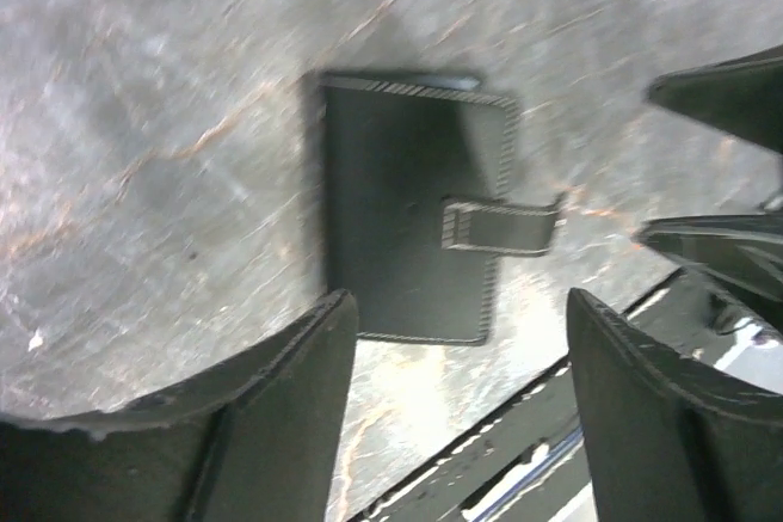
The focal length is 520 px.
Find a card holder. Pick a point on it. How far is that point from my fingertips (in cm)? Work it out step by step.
Where the fingertips would meet: at (459, 301), depth ≈ 14.9 cm
Card holder: at (425, 223), depth ≈ 20.8 cm
Forward = object depth − fingertip depth = 20.8 − 14.9 = 5.9 cm
Right of the fingertips ≈ -1.5 cm
Down from the fingertips ≈ -2.4 cm
Distance = √(forward² + right² + down²) = √(5.9² + (-1.5)² + (-2.4)²) = 6.5 cm
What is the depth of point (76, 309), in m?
0.174
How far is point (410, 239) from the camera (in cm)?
21.0
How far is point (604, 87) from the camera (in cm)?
28.8
